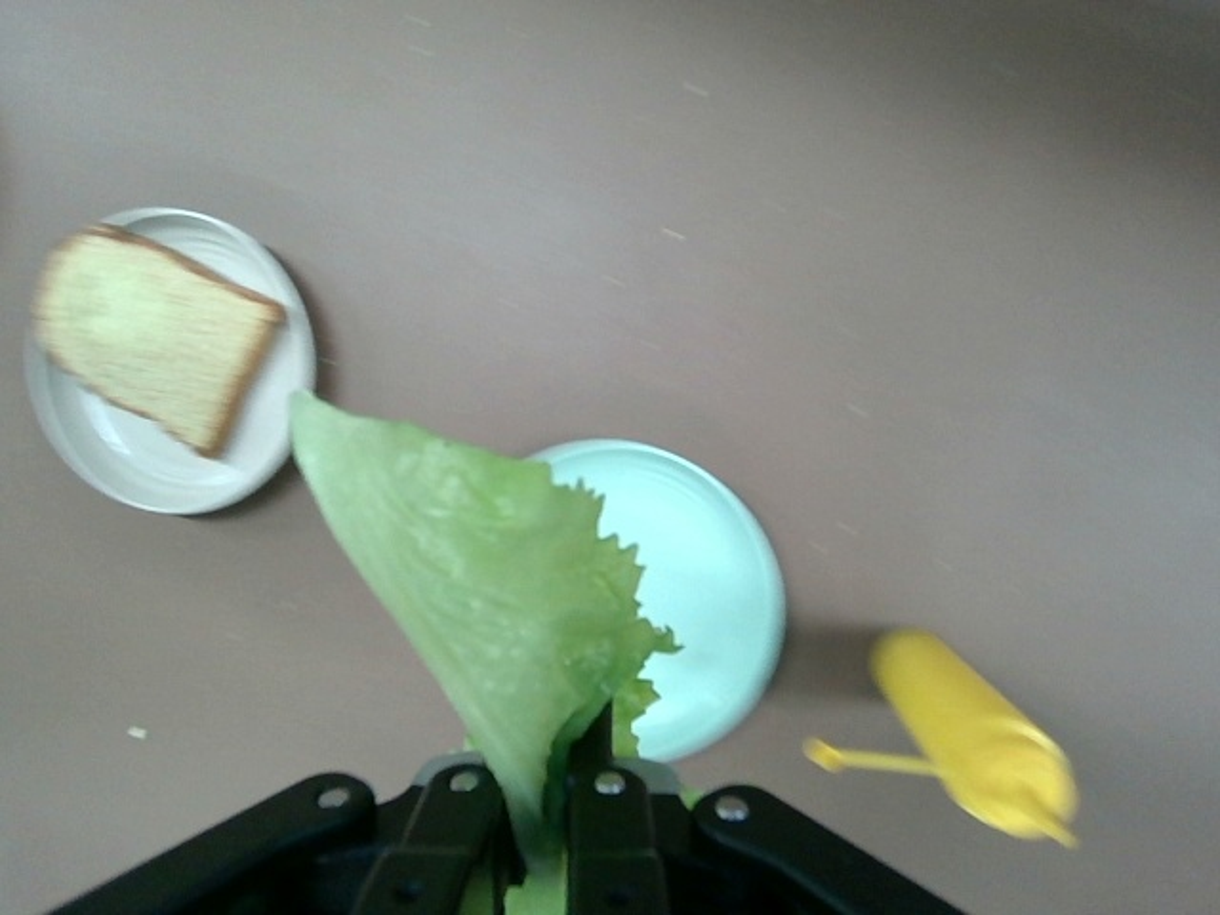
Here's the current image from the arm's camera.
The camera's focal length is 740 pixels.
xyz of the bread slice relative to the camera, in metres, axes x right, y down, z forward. (-0.299, -0.083, 0.475)
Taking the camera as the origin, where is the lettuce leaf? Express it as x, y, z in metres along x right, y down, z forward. (-0.024, 0.017, 0.134)
